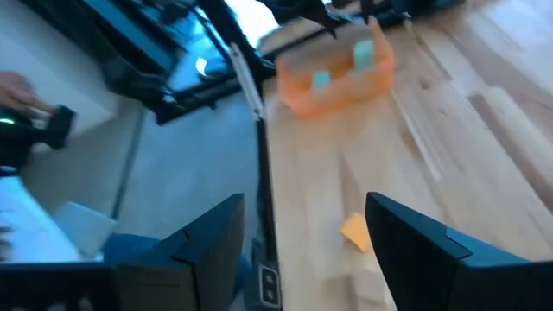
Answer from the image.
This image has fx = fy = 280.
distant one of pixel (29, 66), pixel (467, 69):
pixel (29, 66)
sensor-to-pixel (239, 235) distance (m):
0.095
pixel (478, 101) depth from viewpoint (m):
0.390
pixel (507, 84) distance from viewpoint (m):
0.386
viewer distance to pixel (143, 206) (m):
1.793
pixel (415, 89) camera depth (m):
0.444
